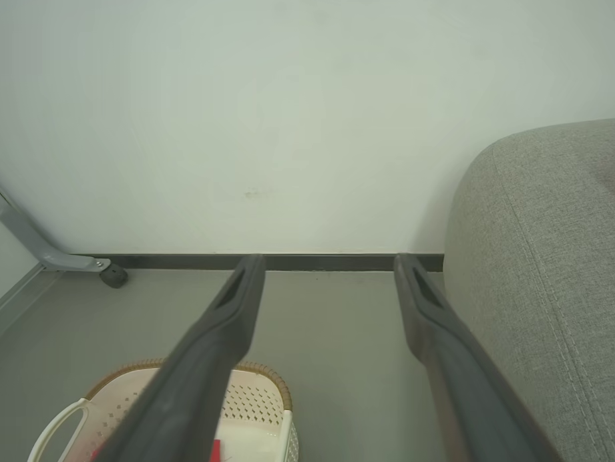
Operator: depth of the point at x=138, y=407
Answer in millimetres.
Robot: 65mm
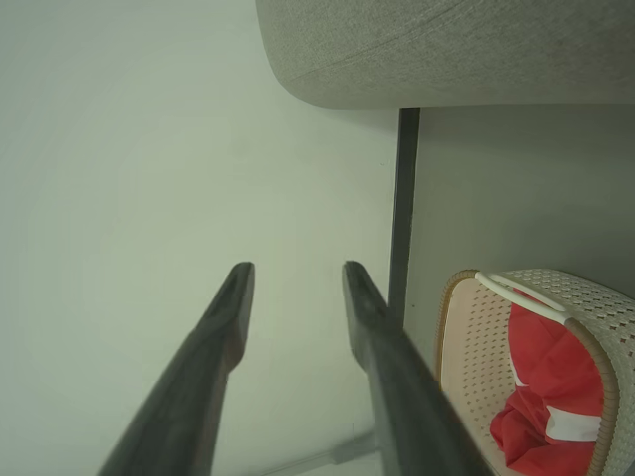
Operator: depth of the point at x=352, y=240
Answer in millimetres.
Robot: 747mm
